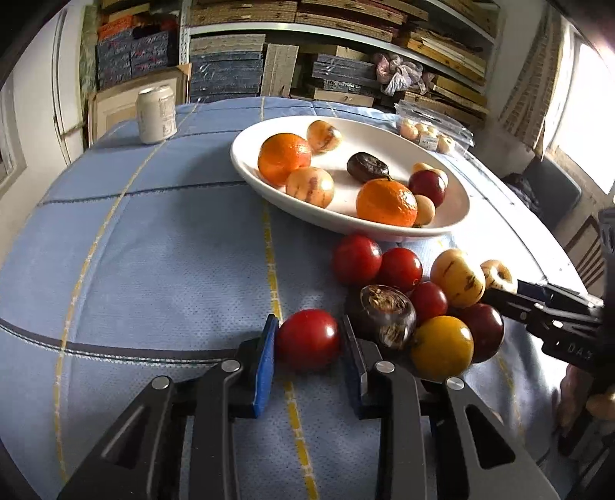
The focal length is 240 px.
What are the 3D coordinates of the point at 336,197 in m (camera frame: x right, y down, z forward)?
(0.026, -0.058, 0.208)

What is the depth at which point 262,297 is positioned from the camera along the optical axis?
142 millimetres

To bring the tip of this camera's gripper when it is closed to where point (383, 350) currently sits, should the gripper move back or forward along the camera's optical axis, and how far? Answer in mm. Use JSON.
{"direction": "back", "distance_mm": 19}

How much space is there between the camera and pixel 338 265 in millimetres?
143

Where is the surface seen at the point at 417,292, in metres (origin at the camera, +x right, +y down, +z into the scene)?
(0.068, 0.019, 0.135)

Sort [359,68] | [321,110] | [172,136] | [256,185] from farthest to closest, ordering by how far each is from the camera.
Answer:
[359,68]
[321,110]
[172,136]
[256,185]

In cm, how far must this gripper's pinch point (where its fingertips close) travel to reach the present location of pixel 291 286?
2.9

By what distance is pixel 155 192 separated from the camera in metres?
0.195

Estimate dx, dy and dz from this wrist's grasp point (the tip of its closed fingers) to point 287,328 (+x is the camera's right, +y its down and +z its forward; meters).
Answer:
(-0.010, -0.003, -0.022)

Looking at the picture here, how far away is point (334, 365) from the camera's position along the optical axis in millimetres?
120

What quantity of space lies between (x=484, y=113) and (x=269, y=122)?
1720 millimetres

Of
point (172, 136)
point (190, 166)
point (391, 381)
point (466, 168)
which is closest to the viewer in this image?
point (391, 381)

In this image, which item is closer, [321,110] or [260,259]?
[260,259]

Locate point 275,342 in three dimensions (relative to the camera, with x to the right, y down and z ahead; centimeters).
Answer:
(-1.6, 3.9, 10.9)

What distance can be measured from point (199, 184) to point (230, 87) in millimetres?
1174

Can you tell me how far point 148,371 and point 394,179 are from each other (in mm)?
296

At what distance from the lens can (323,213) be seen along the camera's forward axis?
14.2 cm

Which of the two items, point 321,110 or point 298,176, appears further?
point 321,110

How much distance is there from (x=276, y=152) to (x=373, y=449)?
211 millimetres

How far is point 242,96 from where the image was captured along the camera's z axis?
3.344 feet

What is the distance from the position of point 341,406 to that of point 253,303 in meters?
0.078

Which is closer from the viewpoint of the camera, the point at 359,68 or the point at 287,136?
the point at 287,136

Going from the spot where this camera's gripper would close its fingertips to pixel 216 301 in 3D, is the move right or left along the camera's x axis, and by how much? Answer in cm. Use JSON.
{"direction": "left", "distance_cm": 5.6}

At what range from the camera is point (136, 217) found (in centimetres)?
17.0

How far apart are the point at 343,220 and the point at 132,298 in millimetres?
148

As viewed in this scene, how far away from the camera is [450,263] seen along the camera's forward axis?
0.453 ft

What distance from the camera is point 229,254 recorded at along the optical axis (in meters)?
0.159
